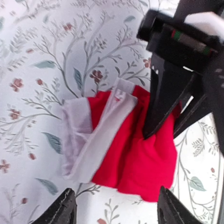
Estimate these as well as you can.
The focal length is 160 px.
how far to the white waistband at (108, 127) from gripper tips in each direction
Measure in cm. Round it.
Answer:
1 left, then 2 up, then 6 forward
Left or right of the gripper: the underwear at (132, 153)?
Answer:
right
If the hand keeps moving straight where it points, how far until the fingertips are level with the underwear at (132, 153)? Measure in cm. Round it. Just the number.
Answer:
5
